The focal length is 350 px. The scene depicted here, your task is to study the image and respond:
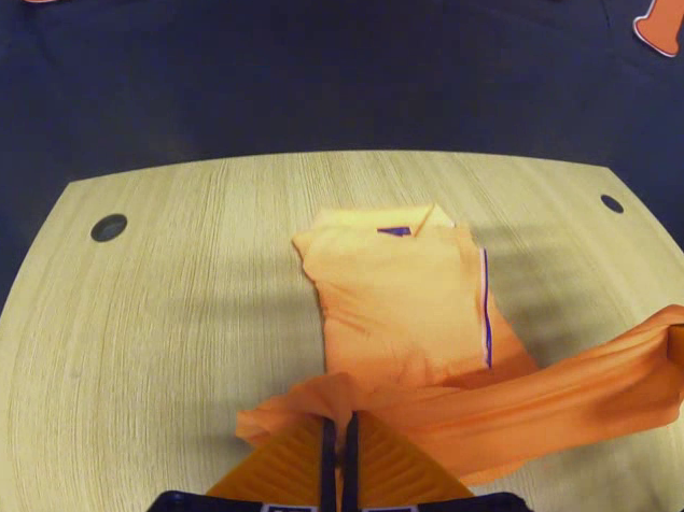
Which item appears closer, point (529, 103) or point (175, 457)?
point (175, 457)

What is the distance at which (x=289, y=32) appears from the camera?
357mm

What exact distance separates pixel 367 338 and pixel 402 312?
0.05 metres

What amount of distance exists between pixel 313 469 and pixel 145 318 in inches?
12.89

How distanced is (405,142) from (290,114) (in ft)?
0.68

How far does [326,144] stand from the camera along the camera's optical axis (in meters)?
0.55

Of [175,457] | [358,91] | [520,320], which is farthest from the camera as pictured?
[358,91]

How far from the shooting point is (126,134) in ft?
1.45

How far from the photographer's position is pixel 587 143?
0.57 metres

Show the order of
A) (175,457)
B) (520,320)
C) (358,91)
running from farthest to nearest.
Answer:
(358,91) > (520,320) > (175,457)

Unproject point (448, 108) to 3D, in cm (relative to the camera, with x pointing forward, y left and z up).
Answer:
(49.1, -17.1, 27.3)

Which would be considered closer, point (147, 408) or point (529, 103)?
point (147, 408)

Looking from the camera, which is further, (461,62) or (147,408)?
(461,62)

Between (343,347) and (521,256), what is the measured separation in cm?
28.8

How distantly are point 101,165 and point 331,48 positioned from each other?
1.443 ft

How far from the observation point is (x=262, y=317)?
0.35 m

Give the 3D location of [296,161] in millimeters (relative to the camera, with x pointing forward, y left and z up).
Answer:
(548, 75, 178)

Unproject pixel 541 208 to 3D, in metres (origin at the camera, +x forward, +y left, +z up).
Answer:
(0.508, -0.336, 0.095)

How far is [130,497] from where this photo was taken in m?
0.19

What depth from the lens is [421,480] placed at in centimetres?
8.7

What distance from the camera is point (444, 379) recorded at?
0.963 feet

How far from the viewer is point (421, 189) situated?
1.703ft

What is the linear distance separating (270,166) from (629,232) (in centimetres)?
67.1
